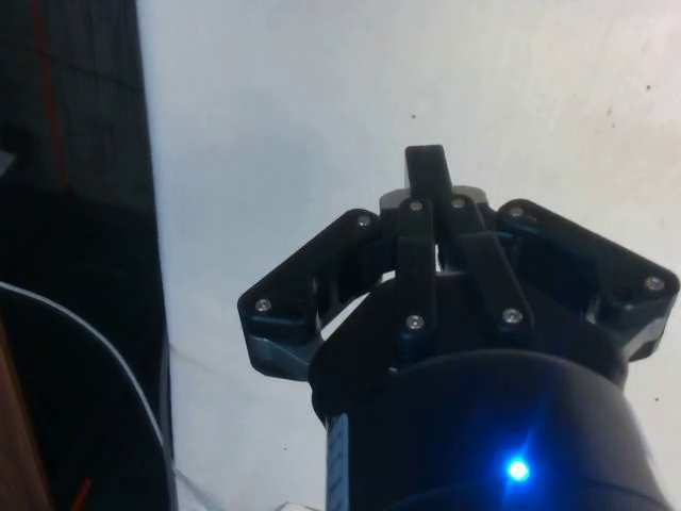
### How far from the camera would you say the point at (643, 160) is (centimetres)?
It's about 40.2 cm away.

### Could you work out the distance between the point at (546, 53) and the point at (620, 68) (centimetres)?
roughly 4.2 cm

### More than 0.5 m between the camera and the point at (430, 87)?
no

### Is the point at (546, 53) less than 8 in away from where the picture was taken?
no

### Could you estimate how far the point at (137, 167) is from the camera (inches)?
The camera is 58.5 in from the point at (137, 167).

